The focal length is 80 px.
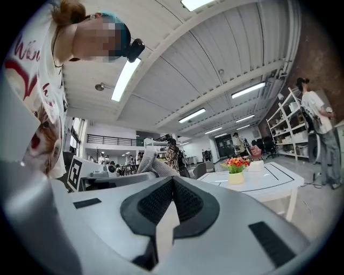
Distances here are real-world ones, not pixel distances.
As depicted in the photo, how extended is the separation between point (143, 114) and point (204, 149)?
3.991 m

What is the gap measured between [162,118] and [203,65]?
277.5 centimetres

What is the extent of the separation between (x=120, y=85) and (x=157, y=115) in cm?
217.9

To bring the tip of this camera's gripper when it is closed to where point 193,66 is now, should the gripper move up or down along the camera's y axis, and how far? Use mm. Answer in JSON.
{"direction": "up", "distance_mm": 1724}

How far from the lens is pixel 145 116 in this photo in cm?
342.8

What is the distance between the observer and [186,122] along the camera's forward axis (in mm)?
4640

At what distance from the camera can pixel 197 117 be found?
424.2 centimetres

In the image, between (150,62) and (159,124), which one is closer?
(150,62)

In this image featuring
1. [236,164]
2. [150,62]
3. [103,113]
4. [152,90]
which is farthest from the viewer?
[103,113]

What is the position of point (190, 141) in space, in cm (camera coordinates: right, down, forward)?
(116.5, 34.7, 542.6)

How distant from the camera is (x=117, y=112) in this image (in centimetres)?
245.8

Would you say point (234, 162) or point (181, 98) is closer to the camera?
point (234, 162)

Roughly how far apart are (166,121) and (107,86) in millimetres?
2674

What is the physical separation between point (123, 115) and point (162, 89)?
6.531ft

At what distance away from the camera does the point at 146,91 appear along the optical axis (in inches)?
83.75

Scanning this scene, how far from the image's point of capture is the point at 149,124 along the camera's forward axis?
4.110 m

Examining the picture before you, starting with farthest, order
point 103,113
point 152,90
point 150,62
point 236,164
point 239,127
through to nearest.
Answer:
1. point 239,127
2. point 103,113
3. point 152,90
4. point 150,62
5. point 236,164

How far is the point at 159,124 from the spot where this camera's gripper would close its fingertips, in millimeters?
4130

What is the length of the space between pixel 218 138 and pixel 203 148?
5.431ft

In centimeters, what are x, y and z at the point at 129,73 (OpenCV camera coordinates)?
(-80.3, -116.6, 116.7)

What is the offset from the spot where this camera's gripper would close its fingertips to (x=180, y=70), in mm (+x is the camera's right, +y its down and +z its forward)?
(186, -1645, 1517)

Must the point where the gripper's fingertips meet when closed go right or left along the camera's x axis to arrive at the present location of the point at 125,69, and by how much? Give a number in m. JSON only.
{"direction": "left", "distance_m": 0.828}

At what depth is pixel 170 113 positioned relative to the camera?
345.4 cm

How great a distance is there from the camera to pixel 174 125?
481.1 centimetres

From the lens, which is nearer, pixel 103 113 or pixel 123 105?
pixel 123 105

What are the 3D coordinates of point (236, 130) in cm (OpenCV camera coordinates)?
(465.1, -45.4, 507.2)

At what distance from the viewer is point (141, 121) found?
3.701 m
